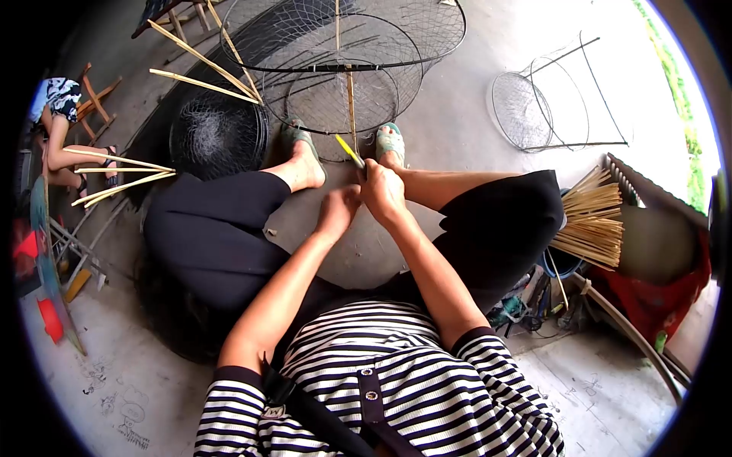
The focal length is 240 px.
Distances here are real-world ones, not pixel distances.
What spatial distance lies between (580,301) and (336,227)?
1.157 metres

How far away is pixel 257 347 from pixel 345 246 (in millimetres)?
432

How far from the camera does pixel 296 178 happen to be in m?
0.532

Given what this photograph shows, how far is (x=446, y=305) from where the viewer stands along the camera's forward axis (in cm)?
31.4

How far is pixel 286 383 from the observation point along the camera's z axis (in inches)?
8.44

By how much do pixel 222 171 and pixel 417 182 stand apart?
1.691 ft

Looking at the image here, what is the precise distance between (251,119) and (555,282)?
127.4 centimetres

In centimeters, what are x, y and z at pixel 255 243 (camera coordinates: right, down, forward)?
(-19.3, 2.7, 36.9)

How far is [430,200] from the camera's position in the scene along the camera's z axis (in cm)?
48.6

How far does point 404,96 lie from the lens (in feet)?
2.040

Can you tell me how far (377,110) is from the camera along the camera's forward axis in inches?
24.49

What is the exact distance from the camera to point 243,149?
20.63 inches

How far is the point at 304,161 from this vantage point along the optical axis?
557 millimetres

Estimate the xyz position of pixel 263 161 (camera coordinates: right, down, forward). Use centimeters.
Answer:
(-29.8, -18.9, 60.7)

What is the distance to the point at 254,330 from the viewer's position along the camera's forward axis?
0.896 feet

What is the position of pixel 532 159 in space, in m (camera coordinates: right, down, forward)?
(0.636, -0.264, 0.719)

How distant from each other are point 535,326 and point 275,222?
1049 millimetres
